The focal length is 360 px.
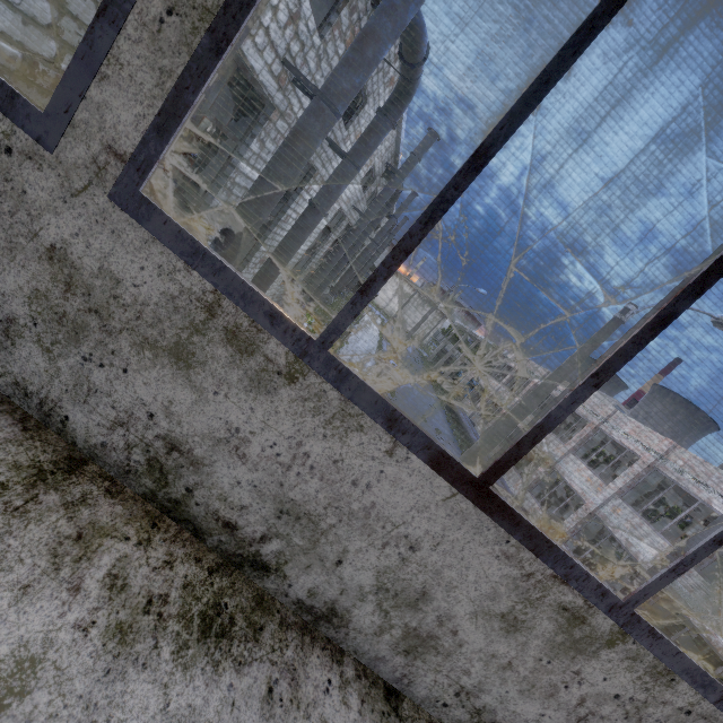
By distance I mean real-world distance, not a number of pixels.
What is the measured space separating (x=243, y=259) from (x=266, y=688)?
1288 centimetres

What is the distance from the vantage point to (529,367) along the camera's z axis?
3322 cm

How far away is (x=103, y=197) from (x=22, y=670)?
1226 mm

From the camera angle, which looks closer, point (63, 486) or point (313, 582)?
point (63, 486)

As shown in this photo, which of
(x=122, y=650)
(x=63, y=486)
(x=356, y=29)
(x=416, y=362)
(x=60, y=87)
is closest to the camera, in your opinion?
(x=122, y=650)

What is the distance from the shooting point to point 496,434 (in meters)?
8.80

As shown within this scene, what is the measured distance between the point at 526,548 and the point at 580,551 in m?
27.6

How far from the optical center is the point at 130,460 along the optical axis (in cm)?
130

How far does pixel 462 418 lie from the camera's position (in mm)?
31938

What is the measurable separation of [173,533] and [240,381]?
0.63m

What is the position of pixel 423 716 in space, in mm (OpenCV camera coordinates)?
(244, 1408, 1433)

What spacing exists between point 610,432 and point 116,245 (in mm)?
24782

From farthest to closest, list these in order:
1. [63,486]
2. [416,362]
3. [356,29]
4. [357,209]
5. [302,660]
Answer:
1. [416,362]
2. [357,209]
3. [356,29]
4. [302,660]
5. [63,486]

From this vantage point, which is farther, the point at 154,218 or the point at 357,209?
the point at 357,209

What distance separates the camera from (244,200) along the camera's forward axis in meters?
7.30

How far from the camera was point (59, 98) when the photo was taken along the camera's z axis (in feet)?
3.41

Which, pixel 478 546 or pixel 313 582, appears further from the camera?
pixel 313 582

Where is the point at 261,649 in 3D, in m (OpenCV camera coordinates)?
(-0.33, 0.96, 1.21)

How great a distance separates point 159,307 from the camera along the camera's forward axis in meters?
1.16

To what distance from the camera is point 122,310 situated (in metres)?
1.17

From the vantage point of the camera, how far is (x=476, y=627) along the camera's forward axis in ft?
4.44

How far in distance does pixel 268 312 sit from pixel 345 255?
2419cm

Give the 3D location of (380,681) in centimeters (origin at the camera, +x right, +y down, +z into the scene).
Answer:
(7, 126, 142)
